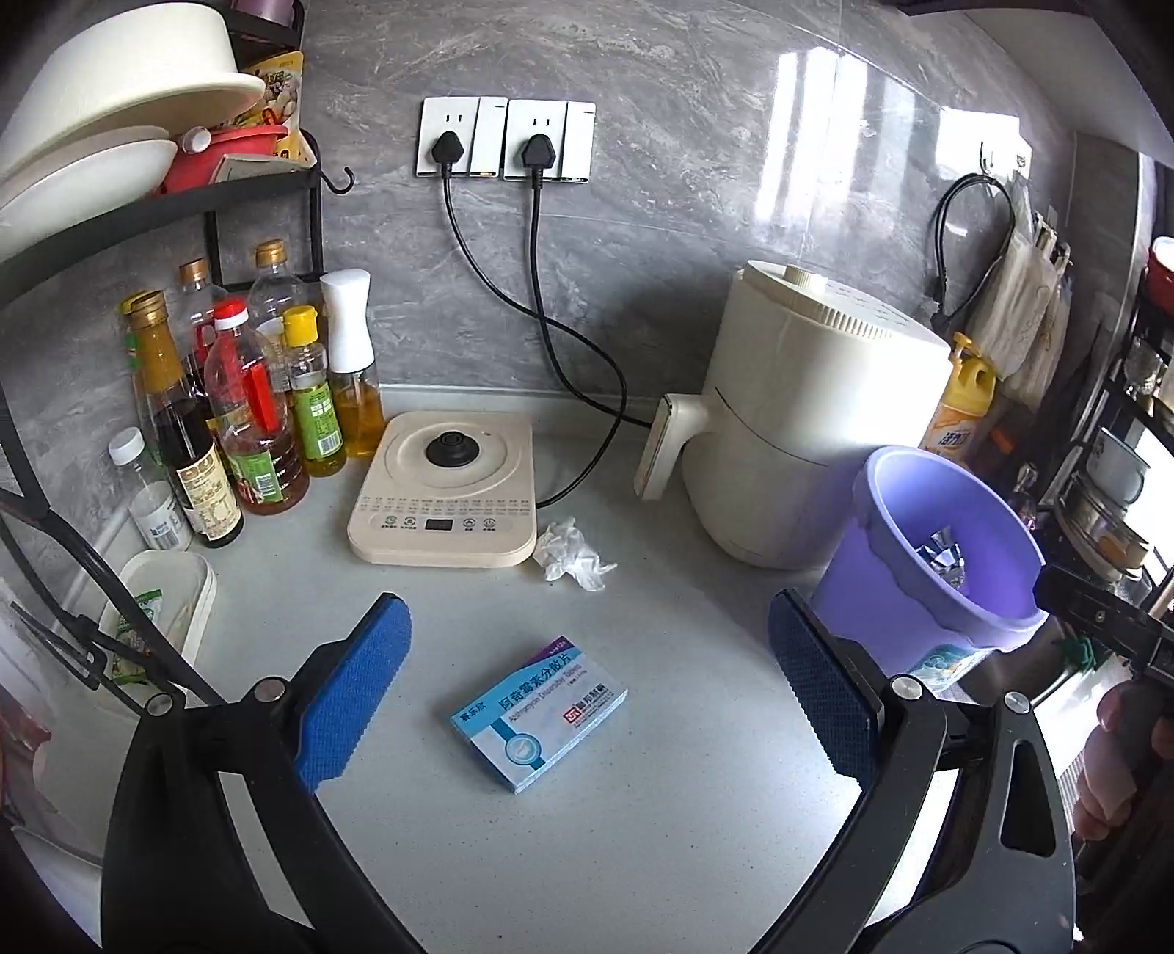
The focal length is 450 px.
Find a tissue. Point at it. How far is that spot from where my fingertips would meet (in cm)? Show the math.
Where the fingertips would meet: pixel (585, 588), depth ~ 13.1 cm
Tissue: pixel (571, 552), depth ~ 38.0 cm
Forward = object depth - fingertip depth = 38.0 - 13.1 = 24.9 cm
Right of the fingertips ~ -1.3 cm
Down from the fingertips ~ 3.5 cm
Distance = sqrt(forward**2 + right**2 + down**2) = sqrt(24.9**2 + (-1.3)**2 + 3.5**2) = 25.2 cm
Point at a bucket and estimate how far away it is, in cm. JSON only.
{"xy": [932, 547], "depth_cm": 31.3}
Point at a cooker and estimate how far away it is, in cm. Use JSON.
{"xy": [445, 500], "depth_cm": 40.3}
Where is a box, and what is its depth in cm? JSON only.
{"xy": [540, 716], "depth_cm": 25.9}
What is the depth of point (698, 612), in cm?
36.8
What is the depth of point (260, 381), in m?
0.315
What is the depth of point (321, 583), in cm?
33.4
